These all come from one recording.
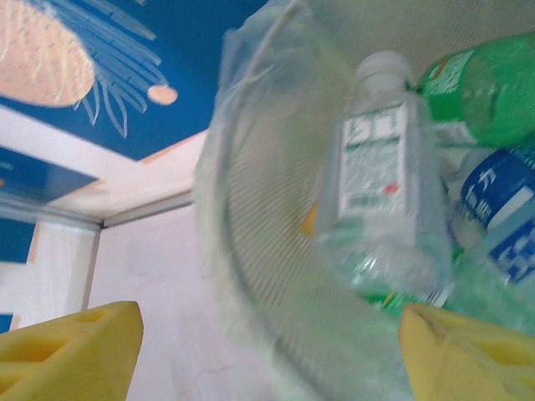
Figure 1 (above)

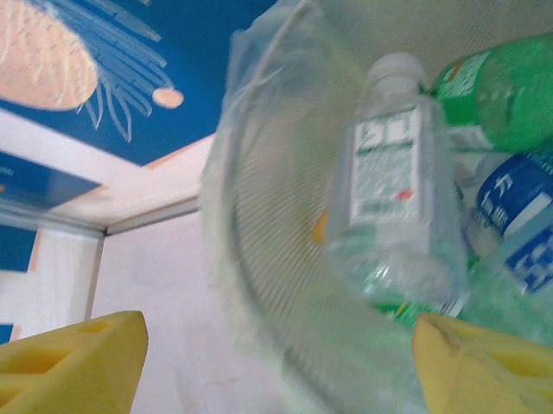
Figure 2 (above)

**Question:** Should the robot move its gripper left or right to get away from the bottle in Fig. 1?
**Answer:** left

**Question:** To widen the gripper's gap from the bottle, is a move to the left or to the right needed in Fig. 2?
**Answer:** left

